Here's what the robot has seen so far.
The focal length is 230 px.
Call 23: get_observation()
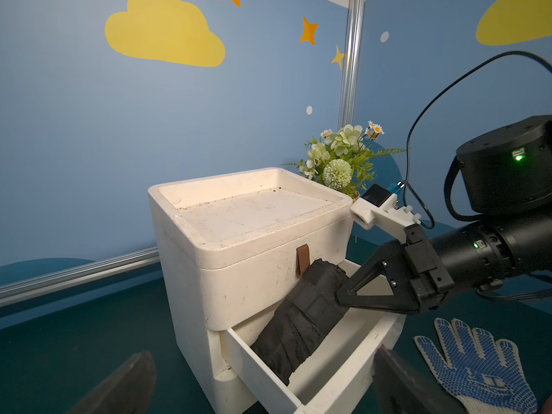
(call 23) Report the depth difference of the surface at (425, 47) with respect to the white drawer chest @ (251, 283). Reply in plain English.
Around 15.2 inches, I think.
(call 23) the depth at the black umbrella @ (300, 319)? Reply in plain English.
Estimated at 10.0 inches.
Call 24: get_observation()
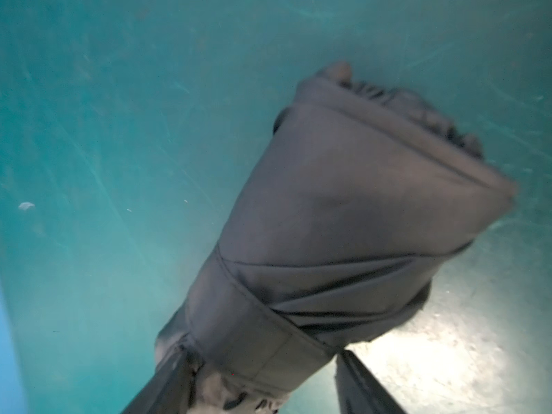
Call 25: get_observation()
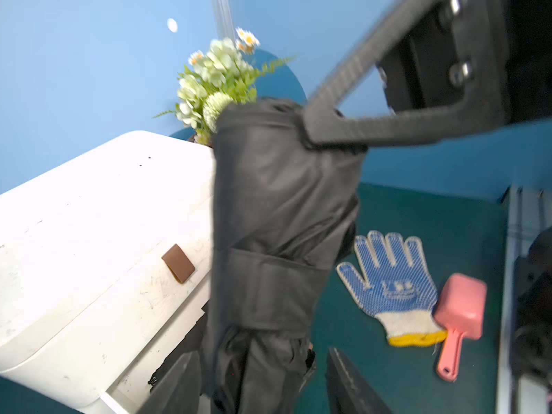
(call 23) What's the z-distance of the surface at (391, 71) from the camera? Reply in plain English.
26.9 inches or so.
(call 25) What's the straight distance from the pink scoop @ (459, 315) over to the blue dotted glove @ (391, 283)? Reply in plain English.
The distance is about 3.6 inches.
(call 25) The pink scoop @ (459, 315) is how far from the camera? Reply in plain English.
Around 12.1 inches.
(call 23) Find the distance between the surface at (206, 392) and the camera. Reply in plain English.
It's about 11.8 inches away.
